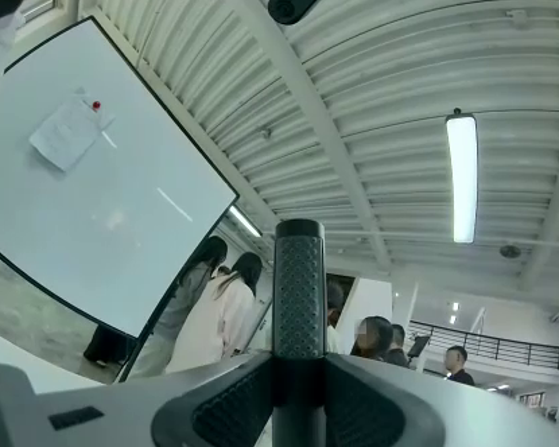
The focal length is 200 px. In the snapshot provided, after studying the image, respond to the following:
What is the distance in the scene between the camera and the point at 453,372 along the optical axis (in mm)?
1052

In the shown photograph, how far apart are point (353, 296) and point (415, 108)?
2.643 meters

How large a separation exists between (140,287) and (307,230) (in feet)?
3.076

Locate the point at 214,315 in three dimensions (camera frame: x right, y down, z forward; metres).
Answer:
(-0.367, 0.499, 1.028)

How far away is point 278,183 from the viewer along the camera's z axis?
2.775 metres

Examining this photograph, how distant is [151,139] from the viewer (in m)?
0.794

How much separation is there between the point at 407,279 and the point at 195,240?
2.724 m

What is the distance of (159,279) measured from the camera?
825 millimetres

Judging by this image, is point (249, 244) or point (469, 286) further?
point (249, 244)

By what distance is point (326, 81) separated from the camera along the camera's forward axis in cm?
145.2

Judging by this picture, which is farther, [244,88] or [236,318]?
[244,88]

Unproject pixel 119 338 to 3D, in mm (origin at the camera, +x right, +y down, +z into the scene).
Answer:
(-1602, 1048, 1523)

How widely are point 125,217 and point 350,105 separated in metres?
1.680

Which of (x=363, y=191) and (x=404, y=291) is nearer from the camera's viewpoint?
(x=363, y=191)

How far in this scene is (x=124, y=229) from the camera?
2.387 feet

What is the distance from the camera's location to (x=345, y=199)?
2353mm

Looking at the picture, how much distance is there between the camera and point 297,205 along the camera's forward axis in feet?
9.599

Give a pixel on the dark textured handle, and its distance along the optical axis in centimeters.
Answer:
[298, 300], 9.1 centimeters
